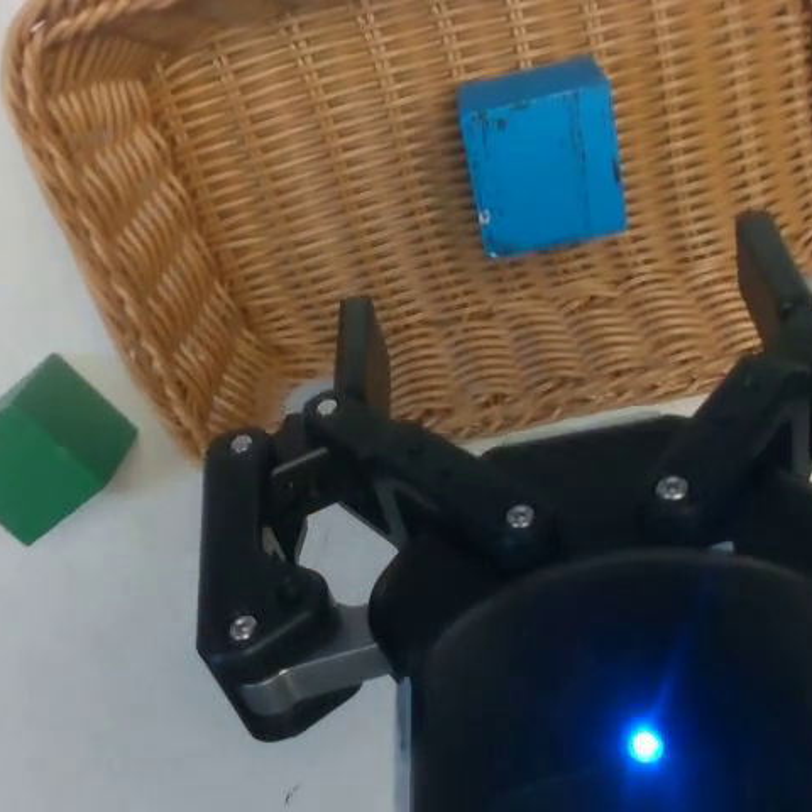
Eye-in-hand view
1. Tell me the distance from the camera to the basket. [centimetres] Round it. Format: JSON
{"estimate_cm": 37}
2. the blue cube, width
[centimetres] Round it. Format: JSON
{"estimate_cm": 5}
